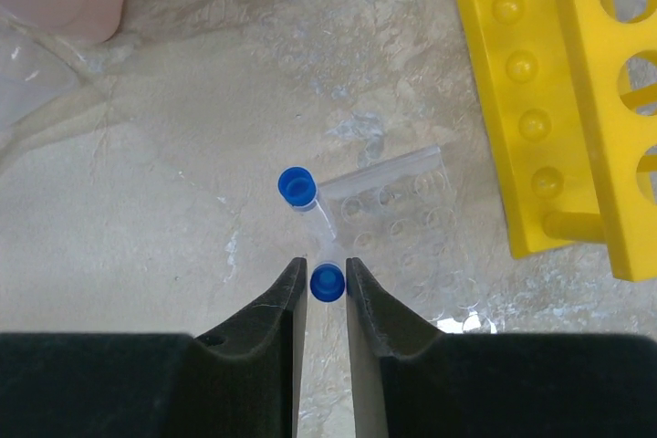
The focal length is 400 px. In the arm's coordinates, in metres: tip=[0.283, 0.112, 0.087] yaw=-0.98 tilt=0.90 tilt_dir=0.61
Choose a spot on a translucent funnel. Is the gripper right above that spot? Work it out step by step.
Translucent funnel: at (5, 77)
Where the gripper would land: (326, 265)
Offset right in the picture ≈ -0.184 m
Offset up in the picture ≈ 0.099 m
Picture right, in the arm's axes = (cos(yaw), sin(yaw)) = (cos(-0.98), sin(-0.98)) = (0.557, -0.830)
Picture up, in the arm's axes = (-sin(yaw), cos(yaw)) = (0.830, 0.557)
Move = offset right · picture right + offset up · picture up = -0.184 · (0.557, -0.830) + 0.099 · (0.830, 0.557) = (-0.020, 0.208) m
Target = tip + move = (0.283, 0.112) + (-0.020, 0.208) = (0.263, 0.320) m
Distance to move = √((-0.020)² + 0.208²) = 0.209 m
Lined up (within 0.02 m)? 0.209 ≥ 0.02, so no
